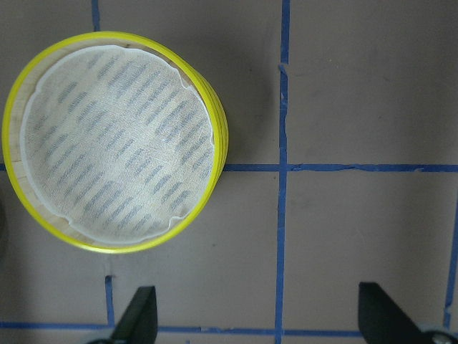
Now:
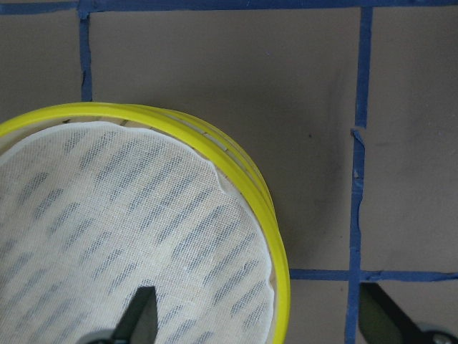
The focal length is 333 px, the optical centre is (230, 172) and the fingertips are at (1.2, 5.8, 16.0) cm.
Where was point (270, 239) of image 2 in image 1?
[211, 113]
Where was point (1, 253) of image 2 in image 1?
[48, 134]
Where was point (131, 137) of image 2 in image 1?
[129, 57]
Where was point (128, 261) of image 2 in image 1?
[128, 136]
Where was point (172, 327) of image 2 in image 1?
[156, 179]
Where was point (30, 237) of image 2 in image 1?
[66, 123]
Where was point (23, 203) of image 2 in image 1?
[62, 101]
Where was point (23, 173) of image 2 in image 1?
[62, 82]
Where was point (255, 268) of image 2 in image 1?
[206, 139]
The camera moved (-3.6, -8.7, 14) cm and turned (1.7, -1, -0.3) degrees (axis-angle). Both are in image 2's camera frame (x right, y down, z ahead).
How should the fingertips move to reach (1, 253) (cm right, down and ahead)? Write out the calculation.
Match in image 1: (48, 134)
Lens distortion: small
With the camera's turn undone = (48, 134) rotated by (-1.7, 1, 0.3) degrees = (56, 143)
Shift in y = 143 − 253 = -110 px
Pixels from centre = 143 − 172 = -29 px
Depth = (focal length × move down − pixels from centre × move ahead) ÷ shift = (333 × (-8.7) − (-29) × 14) ÷ (-110) = (-2897.1 − (-406)) ÷ (-110) = -2491.1 ÷ (-110) = 22.6 cm
Right of the camera = (x − centre x) × depth ÷ focal length = (1 − 230) × 22.6 ÷ 333 = -15.5 cm
Down from the camera = (y − centre y) × depth ÷ focal length = (253 − 172) × 22.6 ÷ 333 = 5.5 cm
Offset = (right, down, depth) − fingertips = (-15.5, 5.5, 22.6) − (1.2, 5.8, 16.0) = (-16.7, -0.3, 6.6) cm
Is that point where the fingertips would close? no
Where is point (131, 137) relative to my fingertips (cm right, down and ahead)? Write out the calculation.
Match in image 1: (129, 57)
Lens distortion: small
With the camera's turn undone = (129, 57) rotated by (-1.7, 1, 0.3) degrees = (137, 68)
Shift in y = 68 − 137 = -69 px
Pixels from centre = 68 − 172 = -104 px
Depth = (focal length × move down − pixels from centre × move ahead) ÷ shift = (333 × (-8.7) − (-104) × 14) ÷ (-69) = (-2897.1 − (-1456)) ÷ (-69) = -1441.1 ÷ (-69) = 20.9 cm
Right of the camera = (x − centre x) × depth ÷ focal length = (131 − 230) × 20.9 ÷ 333 = -6.2 cm
Down from the camera = (y − centre y) × depth ÷ focal length = (137 − 172) × 20.9 ÷ 333 = -2.2 cm
Offset = (right, down, depth) − fingertips = (-6.2, -2.2, 20.9) − (1.2, 5.8, 16.0) = (-7.4, -8.0, 4.9) cm
Is that point where the fingertips would close? no
